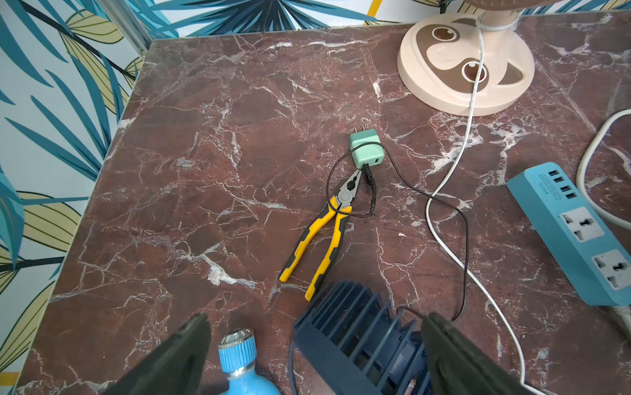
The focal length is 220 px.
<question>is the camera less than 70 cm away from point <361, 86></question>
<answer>Yes.</answer>
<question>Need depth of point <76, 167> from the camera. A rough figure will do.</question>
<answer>I'd say 38 cm.</answer>
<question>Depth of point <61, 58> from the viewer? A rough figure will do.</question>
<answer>Approximately 36 cm.</answer>
